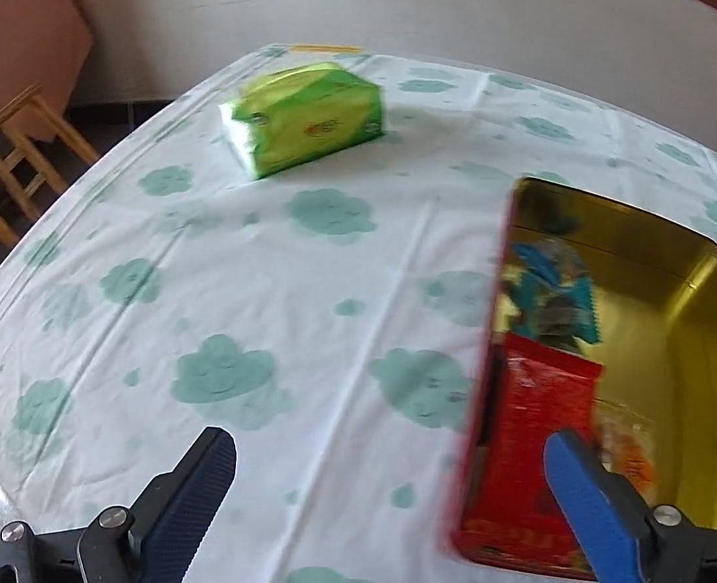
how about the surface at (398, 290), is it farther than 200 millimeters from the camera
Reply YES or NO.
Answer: YES.
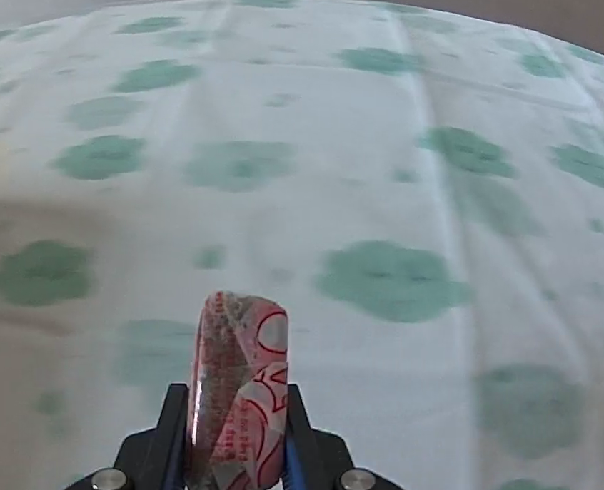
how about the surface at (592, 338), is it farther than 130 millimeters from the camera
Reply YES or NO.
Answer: YES.
